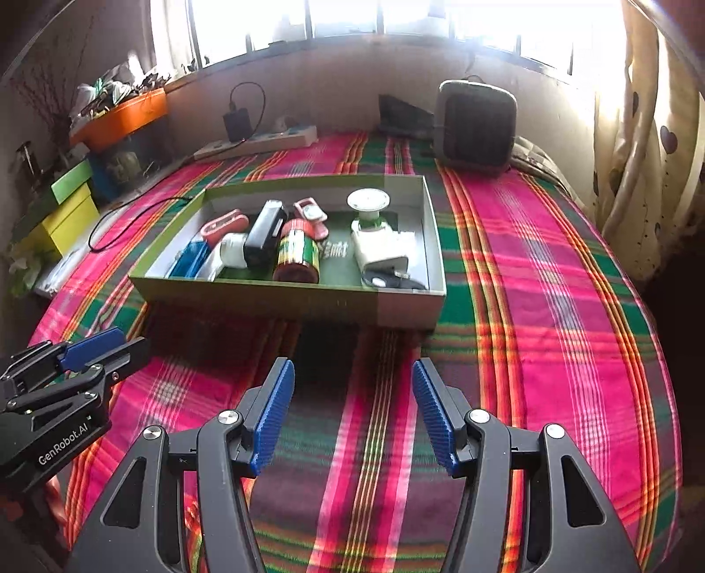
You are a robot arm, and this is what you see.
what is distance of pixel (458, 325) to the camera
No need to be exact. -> 167 mm
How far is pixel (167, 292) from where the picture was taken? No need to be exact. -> 174 mm
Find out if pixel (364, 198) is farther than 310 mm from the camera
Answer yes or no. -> No
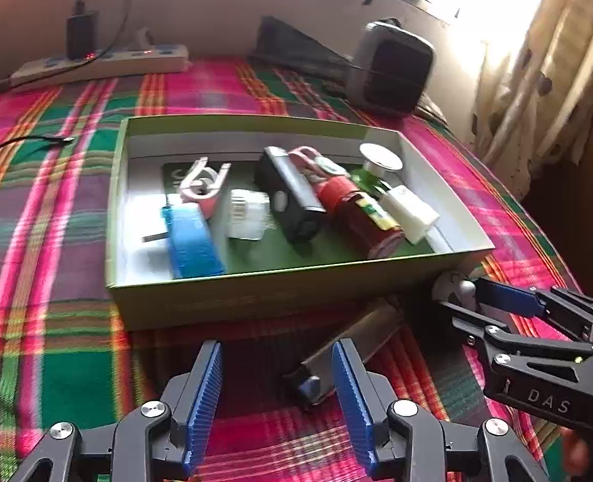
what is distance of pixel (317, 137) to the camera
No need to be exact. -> 261 mm
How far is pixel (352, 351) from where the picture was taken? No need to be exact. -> 107 mm
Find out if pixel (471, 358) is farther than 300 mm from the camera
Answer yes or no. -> No
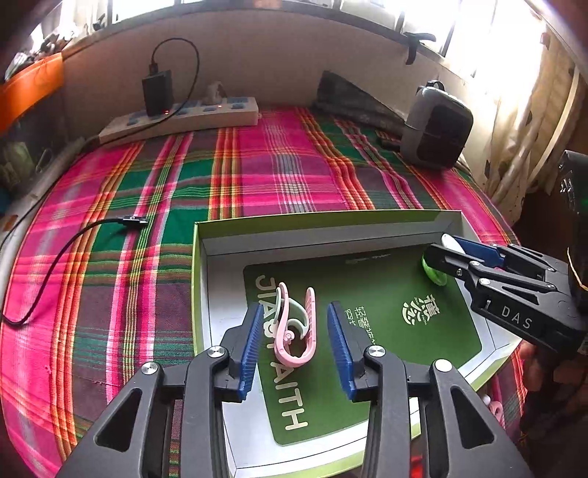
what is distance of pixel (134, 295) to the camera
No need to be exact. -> 129 mm
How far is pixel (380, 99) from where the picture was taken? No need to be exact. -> 378 mm
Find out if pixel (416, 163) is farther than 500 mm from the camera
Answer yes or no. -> No
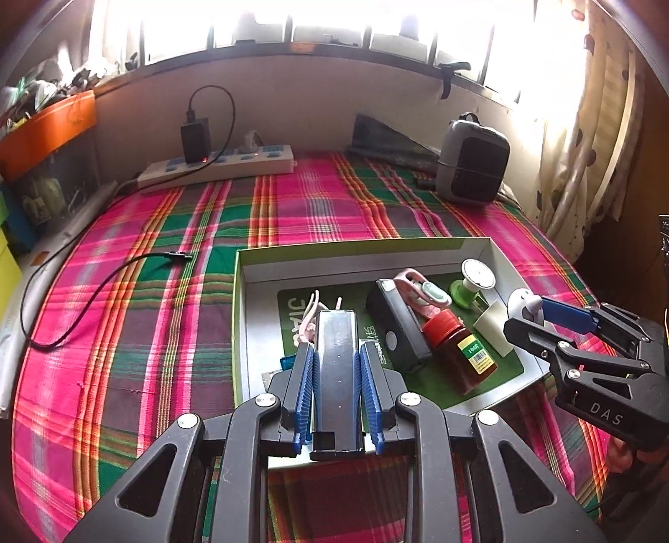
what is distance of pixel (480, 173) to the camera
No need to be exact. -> 315 mm
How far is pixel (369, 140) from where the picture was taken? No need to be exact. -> 435 mm
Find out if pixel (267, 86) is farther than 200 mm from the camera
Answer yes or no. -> Yes
